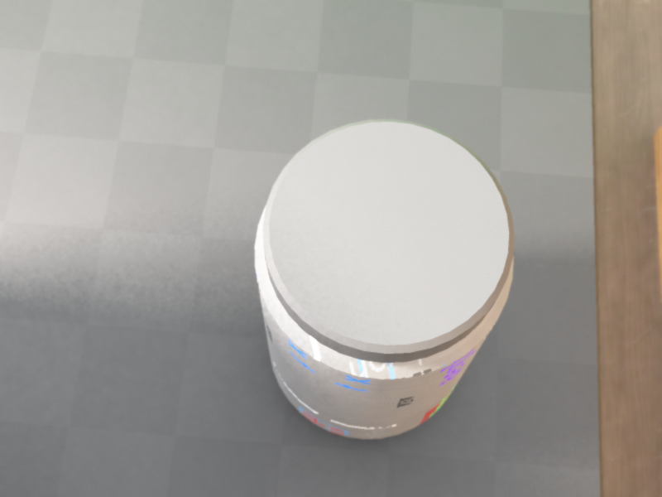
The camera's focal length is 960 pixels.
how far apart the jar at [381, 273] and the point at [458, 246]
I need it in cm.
About 2.5 cm
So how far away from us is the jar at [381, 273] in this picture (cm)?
About 28.2 cm
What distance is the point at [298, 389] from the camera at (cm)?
About 35.6 cm
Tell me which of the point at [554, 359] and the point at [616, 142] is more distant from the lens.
The point at [616, 142]
